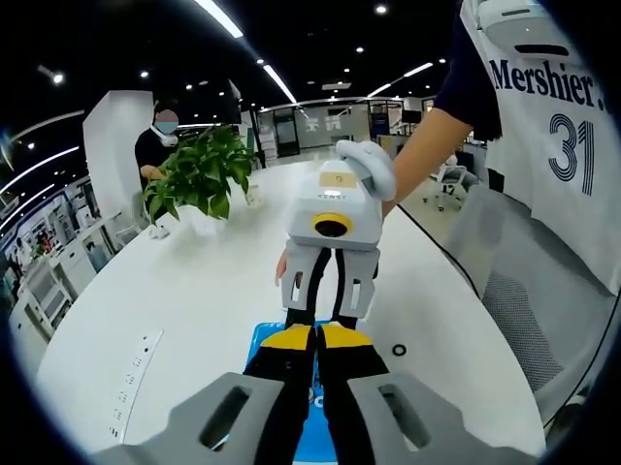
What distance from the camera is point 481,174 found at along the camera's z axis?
2416mm

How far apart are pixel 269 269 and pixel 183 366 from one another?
10.52 inches

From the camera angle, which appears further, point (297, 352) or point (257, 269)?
point (257, 269)

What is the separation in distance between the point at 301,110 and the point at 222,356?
5892 mm

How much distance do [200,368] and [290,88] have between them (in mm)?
5820

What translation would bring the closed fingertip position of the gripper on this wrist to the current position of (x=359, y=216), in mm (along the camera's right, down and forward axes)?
(31, -71, 29)

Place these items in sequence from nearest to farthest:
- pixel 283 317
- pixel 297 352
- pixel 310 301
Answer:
pixel 297 352
pixel 310 301
pixel 283 317

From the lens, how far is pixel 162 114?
0.955 metres

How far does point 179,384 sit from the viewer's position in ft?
0.621

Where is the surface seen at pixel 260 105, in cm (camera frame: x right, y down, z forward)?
(-141.4, -358.3, 474.4)

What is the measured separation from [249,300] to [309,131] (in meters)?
5.673

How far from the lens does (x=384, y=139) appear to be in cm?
429.6

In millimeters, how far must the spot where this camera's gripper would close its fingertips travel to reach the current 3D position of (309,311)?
60

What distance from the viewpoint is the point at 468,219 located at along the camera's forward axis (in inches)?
12.90

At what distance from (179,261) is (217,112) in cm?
508.8

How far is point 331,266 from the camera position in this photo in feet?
1.344

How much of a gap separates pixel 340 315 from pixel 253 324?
0.195 meters

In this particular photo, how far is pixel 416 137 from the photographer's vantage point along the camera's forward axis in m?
0.247

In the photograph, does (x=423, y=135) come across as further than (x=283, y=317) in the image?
No

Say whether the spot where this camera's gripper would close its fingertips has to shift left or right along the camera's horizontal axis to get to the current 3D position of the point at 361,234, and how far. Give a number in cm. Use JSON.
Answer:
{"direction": "right", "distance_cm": 3.6}

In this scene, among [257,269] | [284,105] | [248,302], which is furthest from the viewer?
[284,105]

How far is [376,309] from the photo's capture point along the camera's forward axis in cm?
29.5

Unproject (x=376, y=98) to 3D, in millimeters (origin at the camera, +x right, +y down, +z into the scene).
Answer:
(1910, -3942, 4763)

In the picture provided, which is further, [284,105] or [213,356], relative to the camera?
[284,105]

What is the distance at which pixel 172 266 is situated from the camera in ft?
1.571

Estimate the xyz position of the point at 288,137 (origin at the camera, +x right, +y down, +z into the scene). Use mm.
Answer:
(-632, -2697, 5225)

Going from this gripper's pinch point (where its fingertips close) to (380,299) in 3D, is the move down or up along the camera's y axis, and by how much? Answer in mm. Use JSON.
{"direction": "down", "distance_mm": 51}
